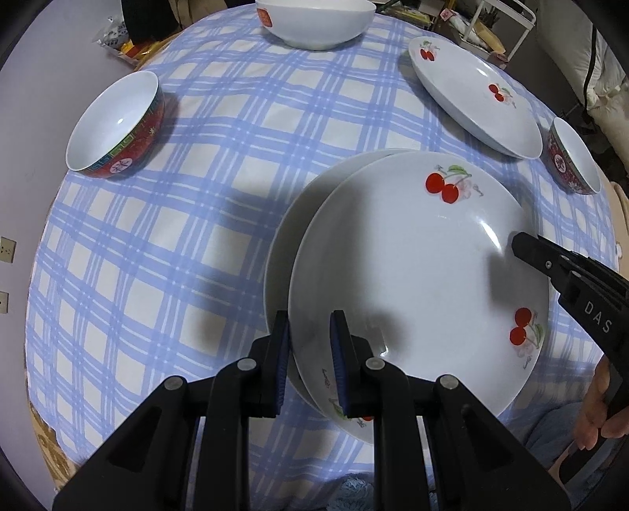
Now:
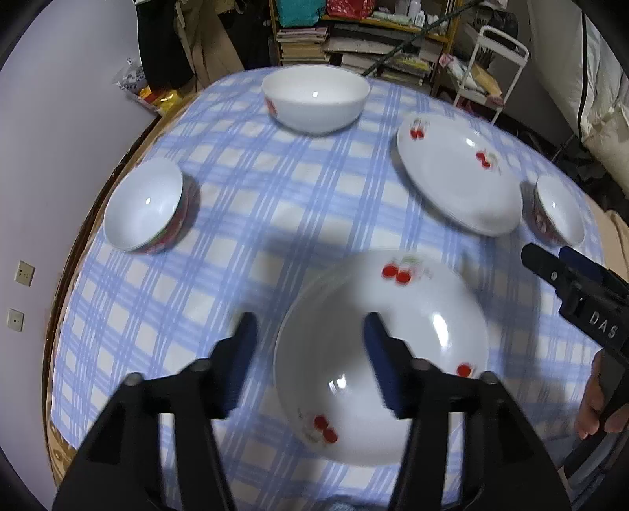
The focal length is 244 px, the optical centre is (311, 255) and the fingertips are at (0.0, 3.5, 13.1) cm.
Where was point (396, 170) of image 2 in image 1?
[408, 82]
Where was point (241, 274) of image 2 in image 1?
[224, 183]
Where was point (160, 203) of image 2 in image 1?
[131, 114]
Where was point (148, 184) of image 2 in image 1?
[120, 102]
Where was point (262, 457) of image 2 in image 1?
[256, 431]
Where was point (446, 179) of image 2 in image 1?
[461, 100]
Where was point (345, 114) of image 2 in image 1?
[349, 24]
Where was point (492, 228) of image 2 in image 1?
[515, 150]
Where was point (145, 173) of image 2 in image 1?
[119, 89]
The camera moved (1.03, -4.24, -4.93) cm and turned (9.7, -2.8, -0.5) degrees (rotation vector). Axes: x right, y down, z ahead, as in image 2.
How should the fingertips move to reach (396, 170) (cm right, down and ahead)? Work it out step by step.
In image 1: (408, 82)
Lens distortion: too large to triangulate
Depth by eye ≈ 25.6 cm
Right of the camera ≈ 9.8 cm
Down from the camera ≈ -9.9 cm
Offset = (right, down, depth) - fingertips = (9.8, -9.9, 25.6) - (0.0, 3.5, 13.1) = (9.8, -13.4, 12.5) cm
Would the fingertips close on that exact spot? no
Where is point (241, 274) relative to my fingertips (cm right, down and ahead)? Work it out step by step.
In image 1: (224, 183)
Lens distortion: too large to triangulate
Depth by eye ≈ 22.2 cm
Right of the camera = (x - centre x) · depth / focal length = (241 - 311) · 22.2 / 244 = -6.4 cm
Down from the camera = (y - centre y) · depth / focal length = (274 - 255) · 22.2 / 244 = 1.7 cm
Offset = (right, down, depth) - fingertips = (-6.4, 1.7, 22.2) - (0.0, 3.5, 13.1) = (-6.4, -1.8, 9.1) cm
Would the fingertips close on that exact spot? no
